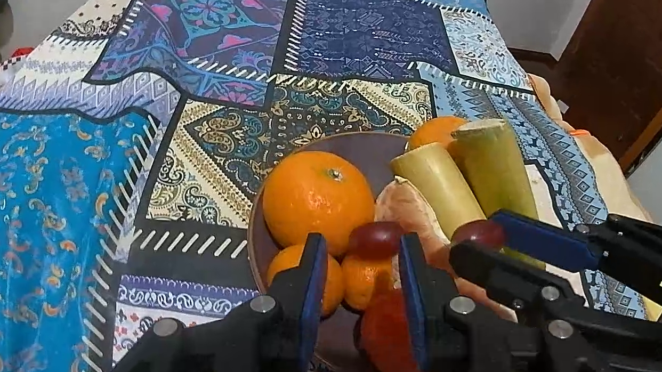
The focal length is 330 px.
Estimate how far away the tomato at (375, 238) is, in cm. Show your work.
Actual size: about 1.8 cm
Endpoints: (375, 221), (375, 258)
Size in pixels = 258 - 221 = 37 px
Distance = focal length * actual size / size in pixels = 330 * 1.8 / 37 = 16.1 cm
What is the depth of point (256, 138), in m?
0.25
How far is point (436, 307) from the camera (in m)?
0.08
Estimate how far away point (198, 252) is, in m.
0.17
